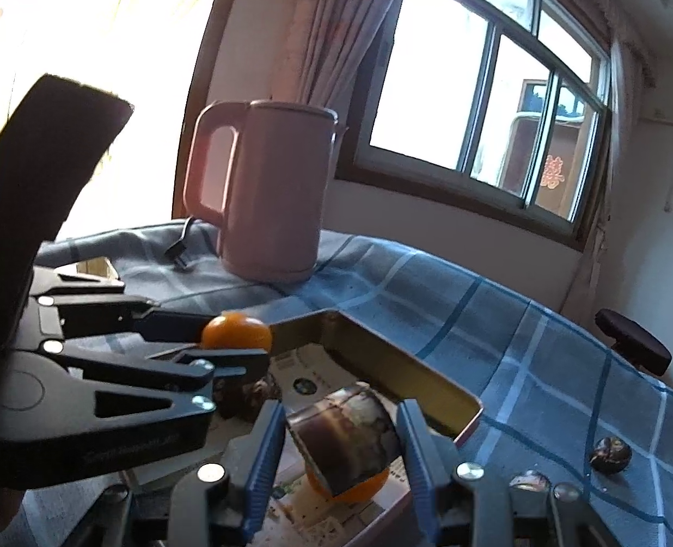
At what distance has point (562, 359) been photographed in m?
0.314

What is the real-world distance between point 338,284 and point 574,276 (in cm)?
229.8

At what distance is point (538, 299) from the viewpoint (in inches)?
75.05

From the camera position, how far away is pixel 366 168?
3.963 feet

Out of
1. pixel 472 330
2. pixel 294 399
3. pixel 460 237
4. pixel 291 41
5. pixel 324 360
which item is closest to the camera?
pixel 294 399

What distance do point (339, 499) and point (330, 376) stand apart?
0.124m

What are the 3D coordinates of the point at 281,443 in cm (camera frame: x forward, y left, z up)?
(10.0, 1.9, -5.6)

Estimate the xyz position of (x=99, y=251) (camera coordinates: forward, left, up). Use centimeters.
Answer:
(36.4, 31.5, 4.2)

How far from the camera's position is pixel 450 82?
1.266 meters

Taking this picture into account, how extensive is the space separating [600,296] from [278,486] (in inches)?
105.91

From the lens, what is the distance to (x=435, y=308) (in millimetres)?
393

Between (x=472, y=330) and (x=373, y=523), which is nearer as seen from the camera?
(x=373, y=523)

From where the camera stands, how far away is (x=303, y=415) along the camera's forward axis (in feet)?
0.339

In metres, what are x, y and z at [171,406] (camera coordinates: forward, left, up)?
(0.087, 0.051, -0.039)

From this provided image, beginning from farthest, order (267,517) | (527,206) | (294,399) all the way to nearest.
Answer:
(527,206) > (294,399) > (267,517)

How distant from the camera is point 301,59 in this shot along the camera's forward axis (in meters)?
0.881

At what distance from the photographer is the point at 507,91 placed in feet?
4.509

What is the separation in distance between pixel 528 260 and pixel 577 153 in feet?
3.059

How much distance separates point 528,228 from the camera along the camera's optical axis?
1.631 meters

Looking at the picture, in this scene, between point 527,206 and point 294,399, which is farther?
point 527,206

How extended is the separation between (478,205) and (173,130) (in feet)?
4.275

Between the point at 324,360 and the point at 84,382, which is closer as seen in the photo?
the point at 84,382

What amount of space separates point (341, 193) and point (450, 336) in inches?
36.92
